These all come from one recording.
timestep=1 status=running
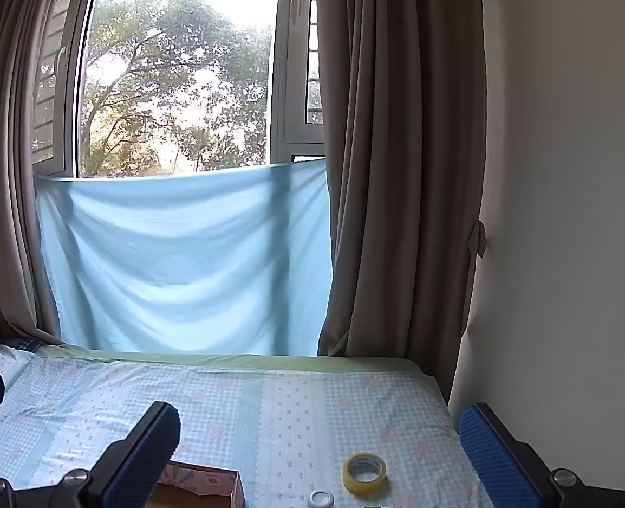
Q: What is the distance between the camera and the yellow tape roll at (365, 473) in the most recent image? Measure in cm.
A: 61
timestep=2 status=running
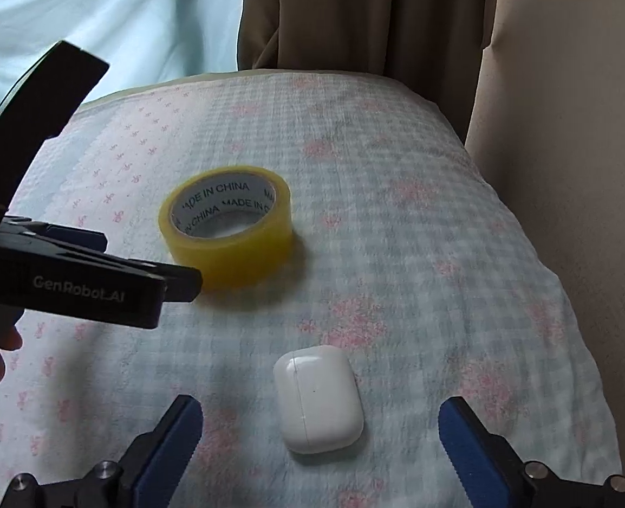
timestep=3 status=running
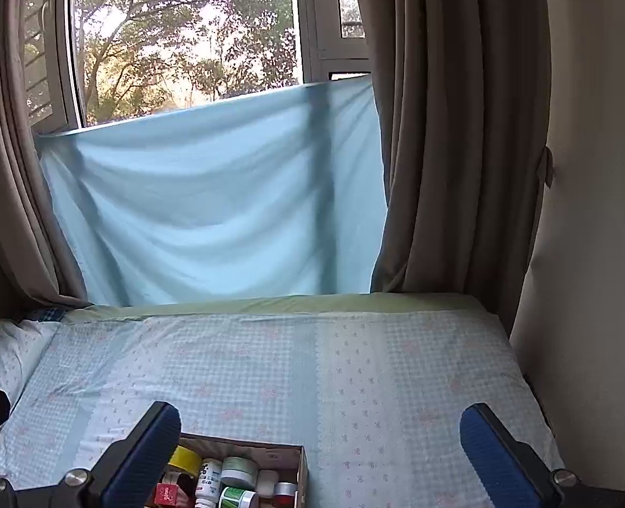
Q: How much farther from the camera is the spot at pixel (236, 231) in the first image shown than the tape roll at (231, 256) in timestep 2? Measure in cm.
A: 96
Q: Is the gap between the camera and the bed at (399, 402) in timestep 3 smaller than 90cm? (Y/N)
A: Y
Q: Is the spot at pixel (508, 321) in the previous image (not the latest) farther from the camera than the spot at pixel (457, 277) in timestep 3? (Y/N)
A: N
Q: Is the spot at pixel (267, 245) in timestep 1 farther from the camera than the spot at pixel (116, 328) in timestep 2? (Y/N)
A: Y
